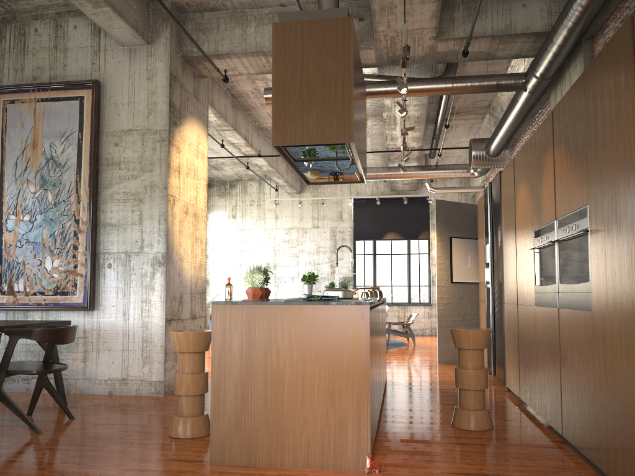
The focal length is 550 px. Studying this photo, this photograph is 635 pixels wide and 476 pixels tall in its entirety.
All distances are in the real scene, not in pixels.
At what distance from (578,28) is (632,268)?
3.79 m

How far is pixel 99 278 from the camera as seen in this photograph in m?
7.33

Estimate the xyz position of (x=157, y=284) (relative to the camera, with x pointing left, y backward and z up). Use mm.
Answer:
(2093, -7205, -373)

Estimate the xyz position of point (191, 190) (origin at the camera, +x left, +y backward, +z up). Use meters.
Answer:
(1.86, -8.13, 0.96)

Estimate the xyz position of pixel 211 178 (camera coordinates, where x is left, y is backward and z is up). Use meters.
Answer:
(3.65, -18.88, 2.64)

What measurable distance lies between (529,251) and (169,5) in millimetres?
5652

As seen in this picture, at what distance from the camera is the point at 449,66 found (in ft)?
27.9

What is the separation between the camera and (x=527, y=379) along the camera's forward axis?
6161 millimetres

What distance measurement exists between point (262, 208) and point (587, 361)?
1519cm

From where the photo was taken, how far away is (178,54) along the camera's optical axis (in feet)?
25.3

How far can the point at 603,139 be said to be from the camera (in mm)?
3785

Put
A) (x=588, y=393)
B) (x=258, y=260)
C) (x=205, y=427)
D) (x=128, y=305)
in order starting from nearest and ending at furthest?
(x=588, y=393), (x=205, y=427), (x=128, y=305), (x=258, y=260)

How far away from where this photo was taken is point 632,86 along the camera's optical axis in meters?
3.29

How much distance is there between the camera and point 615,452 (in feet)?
11.9

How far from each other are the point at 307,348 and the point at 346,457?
0.86 meters

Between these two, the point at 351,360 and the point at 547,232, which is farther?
the point at 547,232

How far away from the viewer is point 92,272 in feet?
23.8

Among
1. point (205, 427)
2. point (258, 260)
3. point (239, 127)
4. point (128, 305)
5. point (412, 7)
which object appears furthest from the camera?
point (258, 260)

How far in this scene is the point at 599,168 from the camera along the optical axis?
152 inches

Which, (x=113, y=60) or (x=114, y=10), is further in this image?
(x=113, y=60)

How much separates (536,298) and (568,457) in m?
1.77

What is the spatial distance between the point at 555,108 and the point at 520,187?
1.57 m
